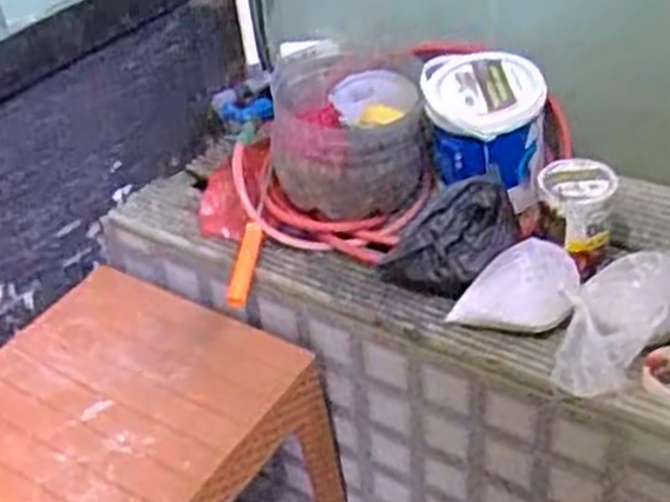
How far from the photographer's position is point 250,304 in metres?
1.432

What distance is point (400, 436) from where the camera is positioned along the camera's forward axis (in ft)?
4.686

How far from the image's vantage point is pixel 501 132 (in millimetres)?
1332

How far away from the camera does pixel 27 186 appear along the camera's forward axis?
1392 mm

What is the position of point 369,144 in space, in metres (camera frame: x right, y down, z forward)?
(0.049, -0.152, 1.331)

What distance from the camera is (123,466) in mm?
1253

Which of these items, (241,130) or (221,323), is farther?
(241,130)

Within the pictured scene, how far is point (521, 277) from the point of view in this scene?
1.256m

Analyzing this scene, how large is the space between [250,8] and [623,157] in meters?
0.704

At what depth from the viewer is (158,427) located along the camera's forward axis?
4.251 ft

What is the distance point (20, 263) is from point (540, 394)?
80.5 cm

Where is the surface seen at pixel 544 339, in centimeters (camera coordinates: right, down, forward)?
(27.1, 11.5, 121.9)

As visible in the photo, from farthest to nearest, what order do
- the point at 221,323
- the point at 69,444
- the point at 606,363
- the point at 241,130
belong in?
the point at 241,130 → the point at 221,323 → the point at 69,444 → the point at 606,363

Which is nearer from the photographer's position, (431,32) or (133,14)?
(133,14)

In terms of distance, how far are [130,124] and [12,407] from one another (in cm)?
48.0

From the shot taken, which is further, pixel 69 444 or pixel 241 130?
pixel 241 130

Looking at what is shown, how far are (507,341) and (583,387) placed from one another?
11.6 cm

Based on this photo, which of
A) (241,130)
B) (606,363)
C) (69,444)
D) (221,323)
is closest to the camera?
(606,363)

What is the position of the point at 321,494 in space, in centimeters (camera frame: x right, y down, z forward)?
(-2.4, 42.7, 163.8)

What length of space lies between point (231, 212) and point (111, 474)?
0.431 meters

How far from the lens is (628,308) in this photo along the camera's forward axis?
3.848 ft

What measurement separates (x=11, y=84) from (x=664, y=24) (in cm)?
105.9

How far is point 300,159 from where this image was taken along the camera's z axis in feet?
4.471
